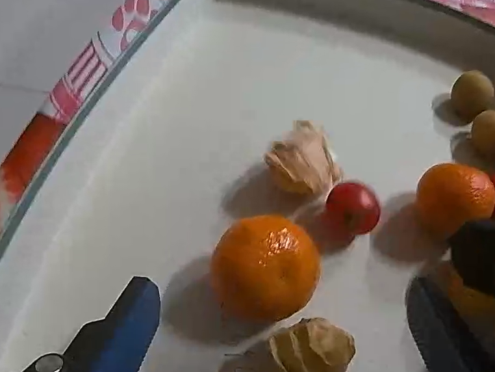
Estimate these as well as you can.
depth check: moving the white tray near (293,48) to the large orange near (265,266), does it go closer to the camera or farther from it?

Closer.

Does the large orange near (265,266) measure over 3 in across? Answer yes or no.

No.

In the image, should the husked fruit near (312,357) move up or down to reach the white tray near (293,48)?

Up.

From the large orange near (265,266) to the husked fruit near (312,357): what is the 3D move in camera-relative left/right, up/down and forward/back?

Right: 0.6 in, down: 1.1 in and back: 0.3 in.

